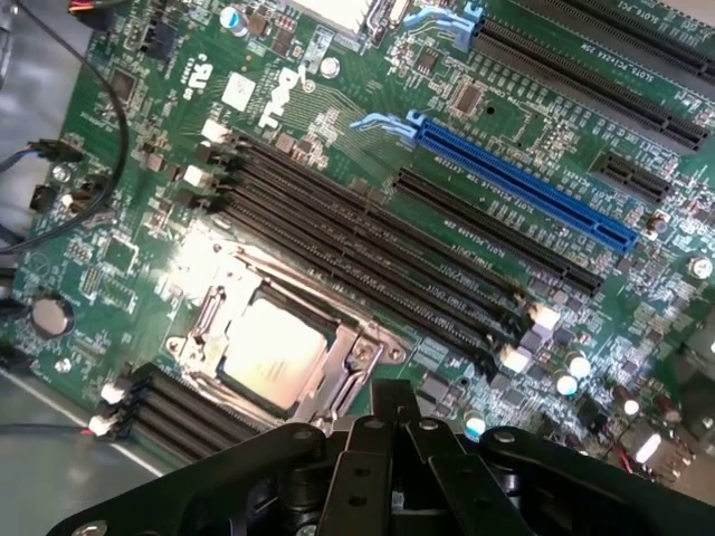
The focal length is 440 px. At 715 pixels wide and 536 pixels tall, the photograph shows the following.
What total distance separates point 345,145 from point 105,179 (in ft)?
0.38

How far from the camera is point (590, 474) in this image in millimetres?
88

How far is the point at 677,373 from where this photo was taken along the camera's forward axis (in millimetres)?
175

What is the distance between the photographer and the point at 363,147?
183mm

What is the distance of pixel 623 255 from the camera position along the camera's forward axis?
0.17m

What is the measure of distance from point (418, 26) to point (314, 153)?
0.211 ft

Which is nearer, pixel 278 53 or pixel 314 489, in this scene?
pixel 314 489

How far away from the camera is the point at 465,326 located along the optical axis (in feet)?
0.60

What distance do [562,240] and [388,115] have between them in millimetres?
84

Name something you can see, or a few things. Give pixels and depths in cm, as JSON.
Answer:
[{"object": "cpu", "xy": [270, 355], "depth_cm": 20.0}]

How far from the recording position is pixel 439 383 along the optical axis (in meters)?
0.19

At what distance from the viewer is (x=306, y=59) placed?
0.18 metres

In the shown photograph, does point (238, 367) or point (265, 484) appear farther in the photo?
point (238, 367)

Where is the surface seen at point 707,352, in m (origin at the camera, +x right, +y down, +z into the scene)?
(0.129, 0.029, 0.160)

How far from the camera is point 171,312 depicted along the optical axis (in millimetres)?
215

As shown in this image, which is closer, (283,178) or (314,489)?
(314,489)

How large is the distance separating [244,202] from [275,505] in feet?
0.43

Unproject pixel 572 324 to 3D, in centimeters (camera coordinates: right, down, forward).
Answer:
(8.8, 2.1, 17.9)
